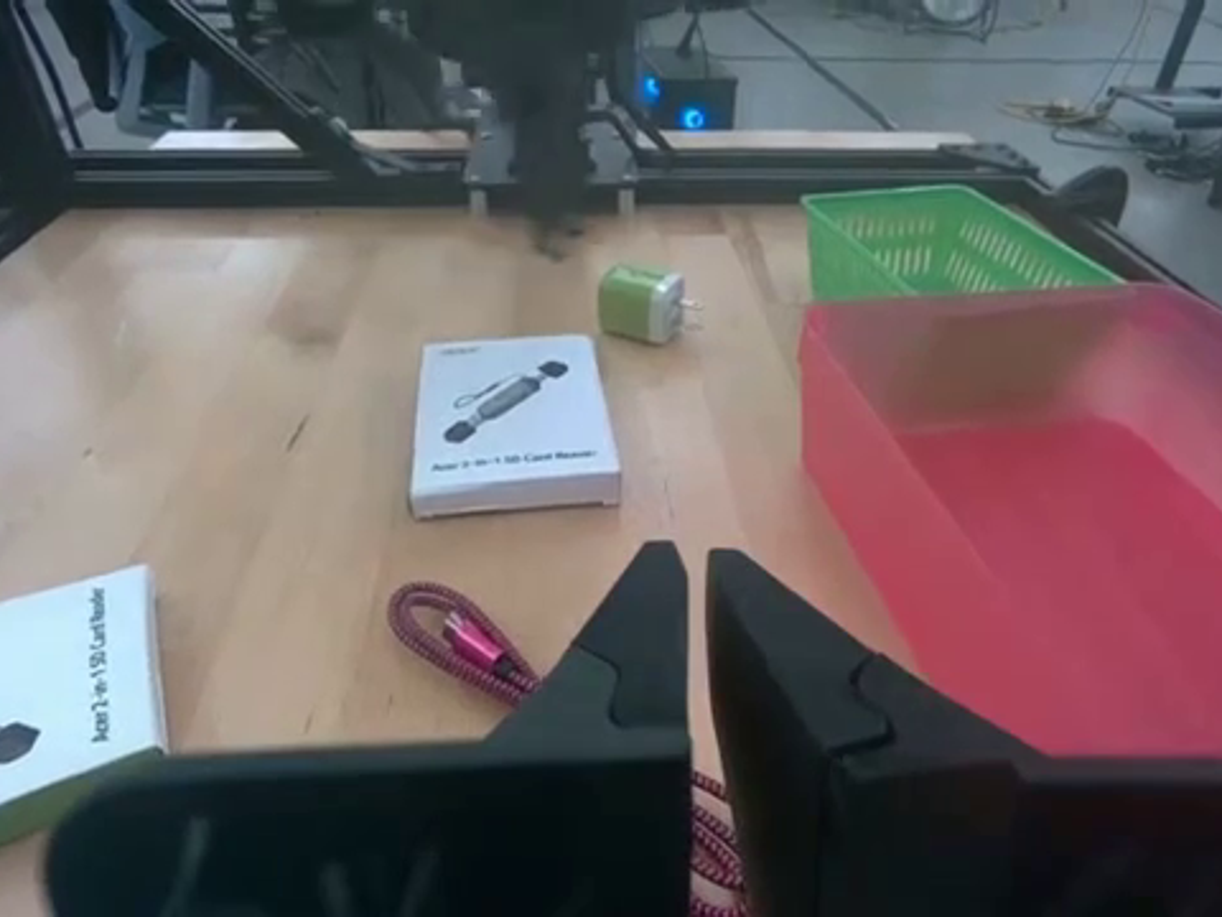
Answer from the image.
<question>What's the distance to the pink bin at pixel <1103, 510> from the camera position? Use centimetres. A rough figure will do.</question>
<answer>35 centimetres</answer>
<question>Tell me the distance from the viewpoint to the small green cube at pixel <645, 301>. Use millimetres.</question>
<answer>438 millimetres</answer>
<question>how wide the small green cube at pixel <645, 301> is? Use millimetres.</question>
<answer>47 millimetres</answer>
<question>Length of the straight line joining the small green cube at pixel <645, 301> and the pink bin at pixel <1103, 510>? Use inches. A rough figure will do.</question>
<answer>9 inches</answer>
